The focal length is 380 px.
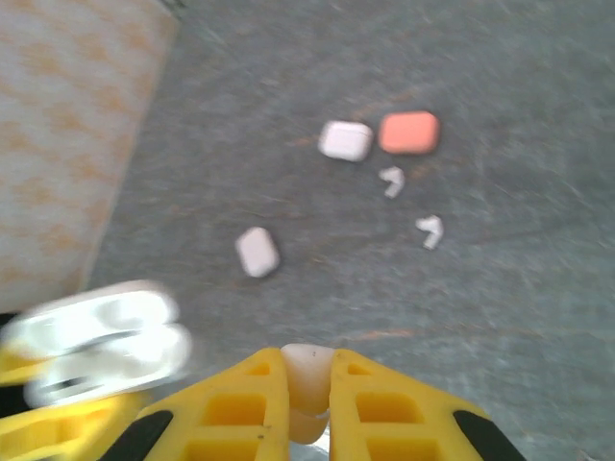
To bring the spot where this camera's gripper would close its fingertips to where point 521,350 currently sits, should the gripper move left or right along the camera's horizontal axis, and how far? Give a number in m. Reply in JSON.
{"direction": "right", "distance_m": 0.178}

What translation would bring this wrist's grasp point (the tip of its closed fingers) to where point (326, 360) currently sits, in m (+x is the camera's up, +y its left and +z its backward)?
(0.002, -0.003, 0.000)

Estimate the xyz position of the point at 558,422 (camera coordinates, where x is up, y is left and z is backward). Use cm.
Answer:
(-15.3, -19.4, -29.2)

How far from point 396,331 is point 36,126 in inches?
26.62

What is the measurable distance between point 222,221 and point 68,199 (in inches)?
14.62

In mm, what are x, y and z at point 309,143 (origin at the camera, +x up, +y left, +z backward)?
(109, 2, -490)

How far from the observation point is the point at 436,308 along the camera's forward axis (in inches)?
14.14

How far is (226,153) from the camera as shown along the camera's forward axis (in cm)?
56.4

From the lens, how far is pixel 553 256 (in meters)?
0.323

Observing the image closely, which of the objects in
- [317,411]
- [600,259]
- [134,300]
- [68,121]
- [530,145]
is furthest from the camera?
[68,121]

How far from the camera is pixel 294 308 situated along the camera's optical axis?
0.437 metres

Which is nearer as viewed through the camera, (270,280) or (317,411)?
(317,411)

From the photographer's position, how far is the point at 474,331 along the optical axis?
33.9 cm

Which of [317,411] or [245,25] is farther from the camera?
[245,25]

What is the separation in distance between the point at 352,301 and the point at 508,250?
16.1 cm

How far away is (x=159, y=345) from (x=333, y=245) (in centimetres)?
29.6

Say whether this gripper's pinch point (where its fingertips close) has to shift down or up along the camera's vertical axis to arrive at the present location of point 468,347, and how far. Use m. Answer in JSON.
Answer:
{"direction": "down", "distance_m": 0.073}

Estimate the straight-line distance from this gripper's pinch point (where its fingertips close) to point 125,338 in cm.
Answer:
9.6

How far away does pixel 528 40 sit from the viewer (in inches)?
15.11

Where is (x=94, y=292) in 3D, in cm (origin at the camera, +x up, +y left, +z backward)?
(-2.6, 8.5, -14.7)

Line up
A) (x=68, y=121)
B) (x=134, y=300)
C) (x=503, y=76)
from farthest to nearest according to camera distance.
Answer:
(x=68, y=121) → (x=503, y=76) → (x=134, y=300)

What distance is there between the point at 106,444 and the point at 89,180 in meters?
0.688

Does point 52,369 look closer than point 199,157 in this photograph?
Yes

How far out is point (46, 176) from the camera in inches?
26.06

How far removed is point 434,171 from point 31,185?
0.664m

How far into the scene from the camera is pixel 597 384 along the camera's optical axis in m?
0.287

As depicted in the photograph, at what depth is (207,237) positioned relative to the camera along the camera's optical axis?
21.14 inches
